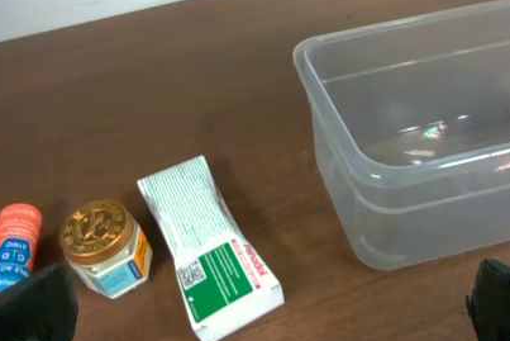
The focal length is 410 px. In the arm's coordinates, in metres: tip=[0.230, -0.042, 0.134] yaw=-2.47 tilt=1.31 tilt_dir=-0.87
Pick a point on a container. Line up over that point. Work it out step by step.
Container: at (496, 119)
Where the gripper would land: below the image
Error right in the image ≈ 0.172 m
Error up in the image ≈ 0.222 m
Image right, in the arm's axes = (cos(yaw), sin(yaw)) = (cos(-2.47), sin(-2.47)) = (-0.783, -0.622)
Image up, in the arm's axes = (-sin(yaw), cos(yaw)) = (0.622, -0.783)
Move = error right × image right + error up × image up = 0.172 × (-0.783, -0.622) + 0.222 × (0.622, -0.783) = (0.003, -0.281) m
Target = tip + move = (0.230, -0.042) + (0.003, -0.281) = (0.233, -0.323) m
Length of the move = √(0.003² + (-0.281)²) = 0.281 m
Lined up to begin with (within 0.02 m)? 0.281 ≥ 0.02, so no
